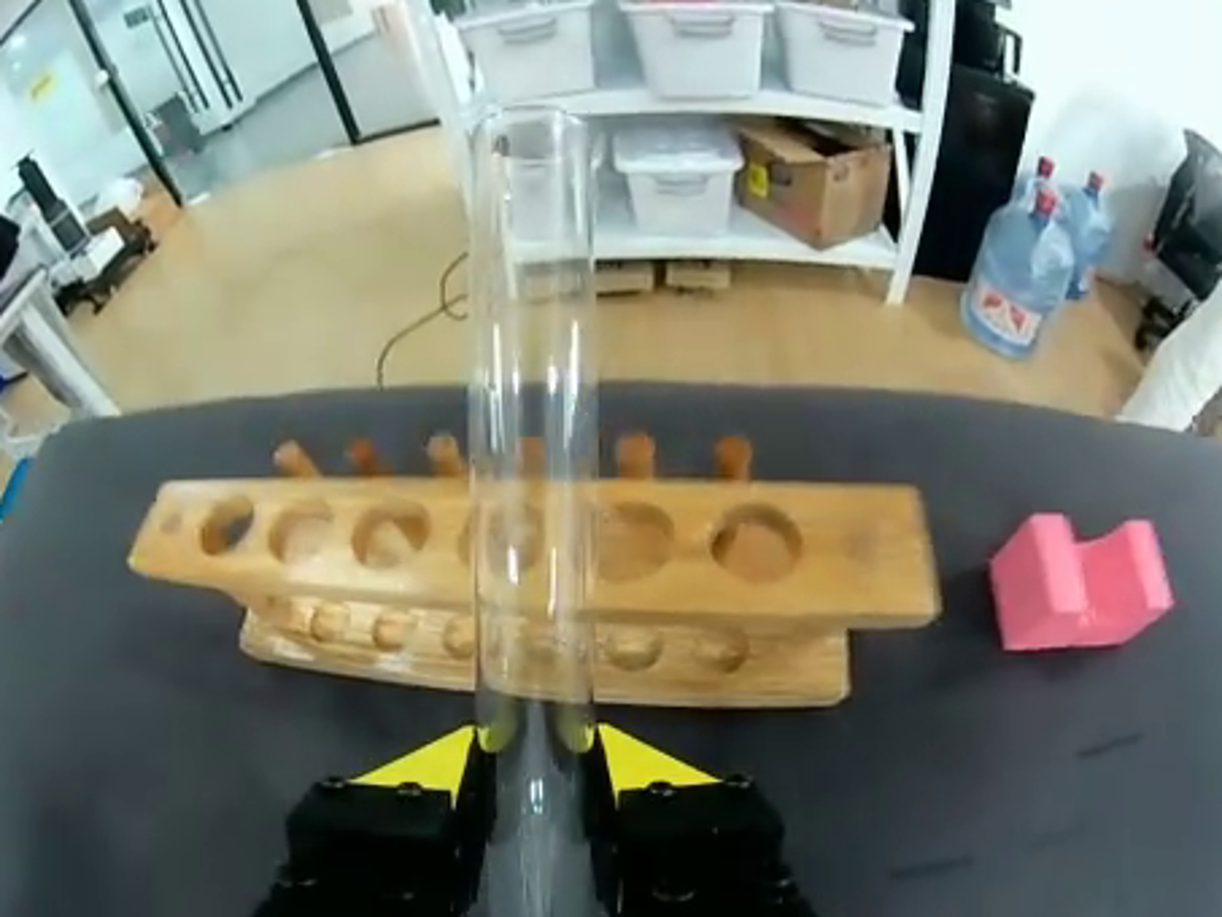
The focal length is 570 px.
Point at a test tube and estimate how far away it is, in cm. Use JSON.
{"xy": [530, 227], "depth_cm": 9.3}
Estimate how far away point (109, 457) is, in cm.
32.1
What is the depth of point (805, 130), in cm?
109.4
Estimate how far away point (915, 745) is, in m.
0.165
